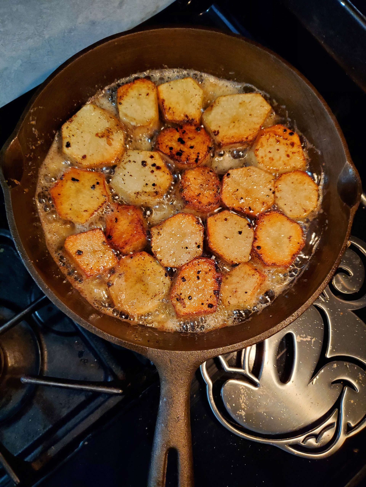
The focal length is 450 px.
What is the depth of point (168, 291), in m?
0.372
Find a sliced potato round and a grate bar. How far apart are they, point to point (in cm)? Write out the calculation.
Sliced potato round: pixel (235, 118), depth ≈ 37.9 cm
Grate bar: pixel (71, 384), depth ≈ 36.0 cm
Offset across the image ≈ 25.8 cm
Depth offset = 37.9 - 36.0 = 1.9 cm
Straight-line distance = √(offset across the image² + depth offset²) = √(25.8² + 1.9²) = 25.9 cm
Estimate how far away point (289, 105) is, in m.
0.392
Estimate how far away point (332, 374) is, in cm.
40.9
